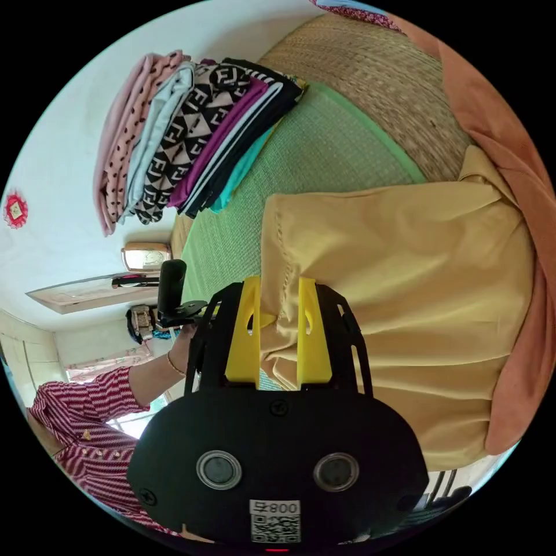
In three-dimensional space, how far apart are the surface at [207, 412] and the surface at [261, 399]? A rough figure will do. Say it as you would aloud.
Two centimetres
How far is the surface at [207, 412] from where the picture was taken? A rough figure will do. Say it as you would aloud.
Four centimetres
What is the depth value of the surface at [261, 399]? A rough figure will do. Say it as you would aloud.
Five centimetres
